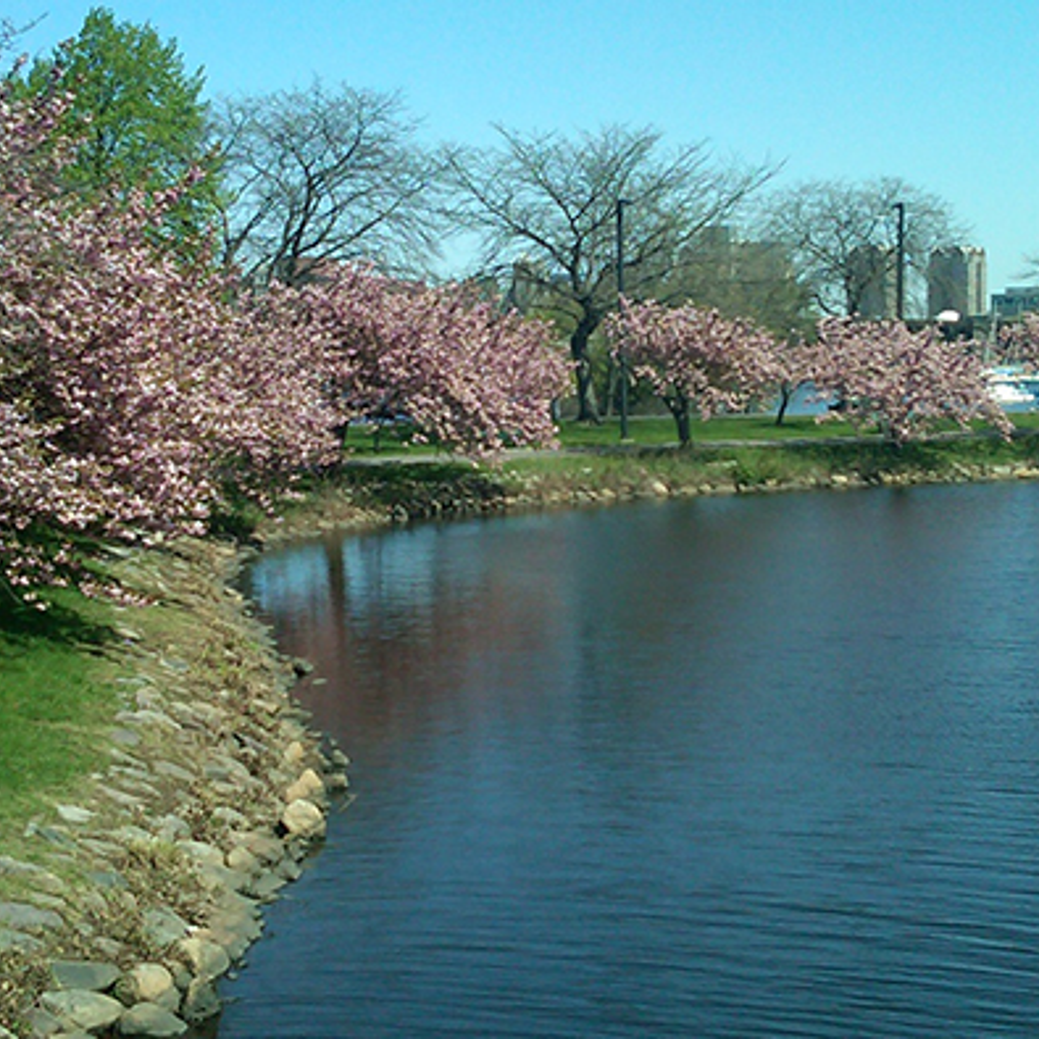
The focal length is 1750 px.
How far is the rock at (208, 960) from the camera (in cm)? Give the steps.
Opposite edges: (182, 957), (230, 957)
True size ~ 31.3 cm
Size in pixels = 230 - 182 = 48 px
Distance = focal length * true size / size in pixels = 1750 * 31.3 / 48 = 1141.1 cm
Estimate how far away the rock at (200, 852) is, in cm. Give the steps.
Opposite edges: (176, 847), (224, 855)
True size ~ 37.2 cm
Size in pixels = sqrt((224 - 176)**2 + (855 - 847)**2) = 49 px
Distance = focal length * true size / size in pixels = 1750 * 37.2 / 49 = 1328.6 cm
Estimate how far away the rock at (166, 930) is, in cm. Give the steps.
Opposite edges: (141, 927), (190, 927)
True size ~ 32.7 cm
Size in pixels = 190 - 141 = 49 px
Distance = focal length * true size / size in pixels = 1750 * 32.7 / 49 = 1167.9 cm
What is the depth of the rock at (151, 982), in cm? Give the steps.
Opposite edges: (115, 987), (177, 987)
True size ~ 37.6 cm
Size in pixels = 177 - 115 = 62 px
Distance = focal length * true size / size in pixels = 1750 * 37.6 / 62 = 1061.3 cm
